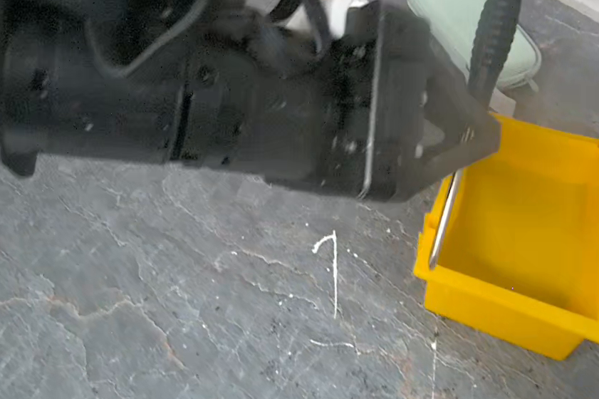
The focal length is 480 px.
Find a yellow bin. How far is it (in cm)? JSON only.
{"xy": [542, 276], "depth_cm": 37.1}
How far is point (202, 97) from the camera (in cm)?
14.0
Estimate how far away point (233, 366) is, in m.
0.355
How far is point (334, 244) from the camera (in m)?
0.403
